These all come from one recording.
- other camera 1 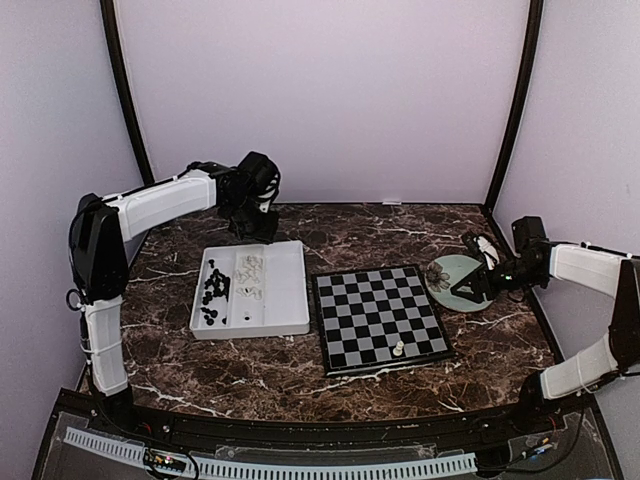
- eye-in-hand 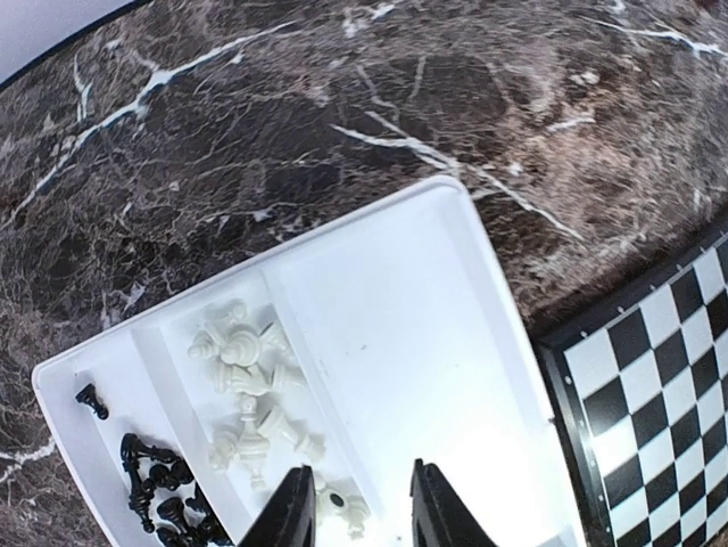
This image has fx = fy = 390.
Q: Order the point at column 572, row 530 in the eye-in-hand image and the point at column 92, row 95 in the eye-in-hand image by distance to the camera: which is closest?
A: the point at column 572, row 530 in the eye-in-hand image
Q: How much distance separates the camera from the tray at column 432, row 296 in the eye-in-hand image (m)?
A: Depth: 0.214 m.
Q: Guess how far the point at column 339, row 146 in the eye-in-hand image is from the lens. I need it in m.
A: I'd say 0.222 m.
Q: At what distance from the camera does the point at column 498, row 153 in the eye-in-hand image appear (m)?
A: Looks like 0.222 m.
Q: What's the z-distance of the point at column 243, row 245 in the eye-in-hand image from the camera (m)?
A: 0.219 m.
